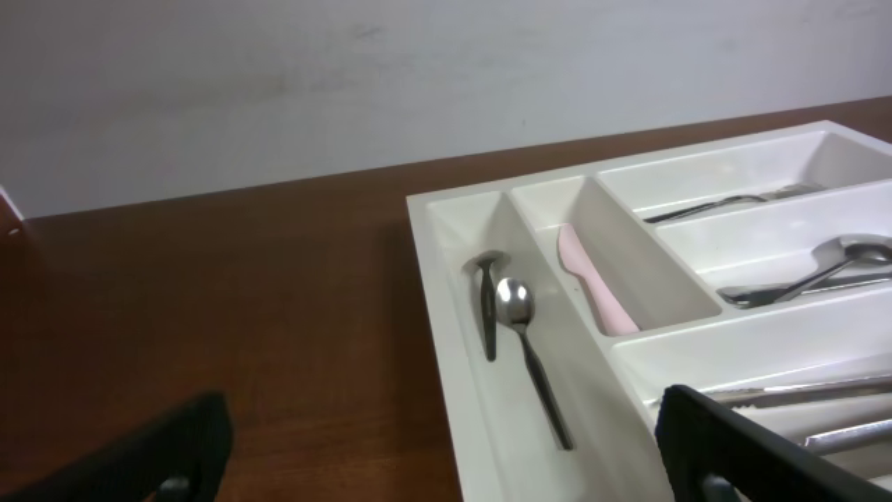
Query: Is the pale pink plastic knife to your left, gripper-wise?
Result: No
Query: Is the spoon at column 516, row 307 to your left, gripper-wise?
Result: No
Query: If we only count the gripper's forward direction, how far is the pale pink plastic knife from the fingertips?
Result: 20.2 cm
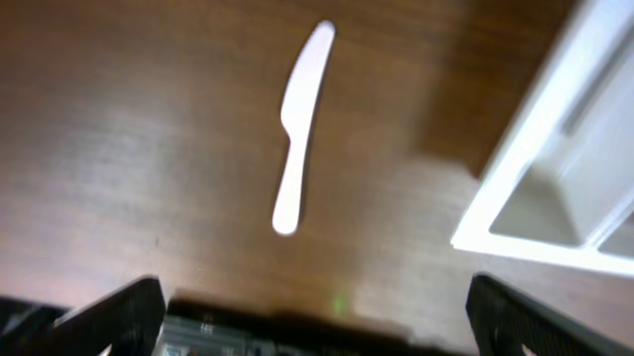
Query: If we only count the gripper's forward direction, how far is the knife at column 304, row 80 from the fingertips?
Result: 15.5 cm
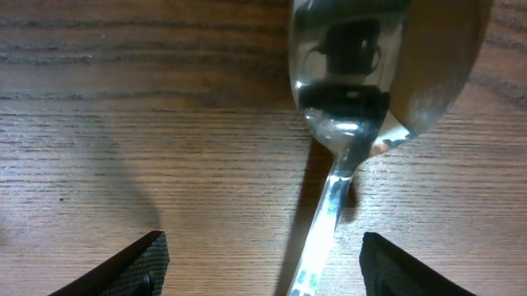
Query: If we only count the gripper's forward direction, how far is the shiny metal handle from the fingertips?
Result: 0.6 cm
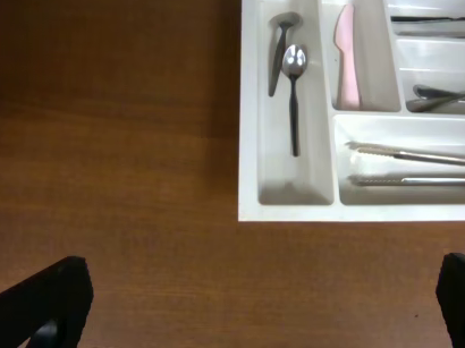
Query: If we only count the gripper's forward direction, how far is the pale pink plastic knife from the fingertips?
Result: 35.0 cm
